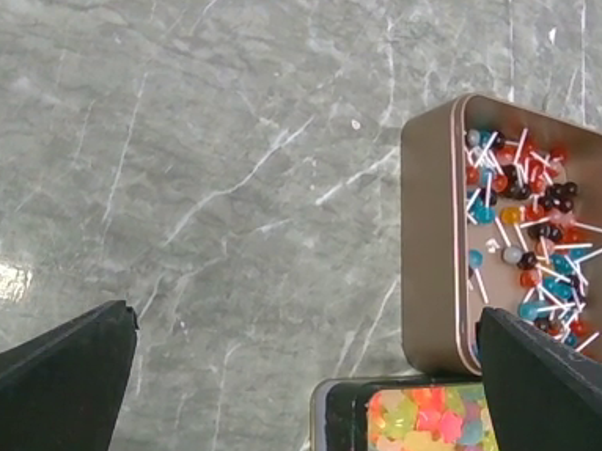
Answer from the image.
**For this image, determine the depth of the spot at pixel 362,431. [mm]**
Looks like 325 millimeters.

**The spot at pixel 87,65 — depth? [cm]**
33.5 centimeters.

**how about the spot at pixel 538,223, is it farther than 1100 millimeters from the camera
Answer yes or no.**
No.

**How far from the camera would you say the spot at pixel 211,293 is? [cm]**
About 34.9 centimeters from the camera.

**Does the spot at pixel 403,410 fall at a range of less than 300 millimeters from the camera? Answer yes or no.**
No.

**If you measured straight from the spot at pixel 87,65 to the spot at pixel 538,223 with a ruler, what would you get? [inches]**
Close to 13.9 inches.

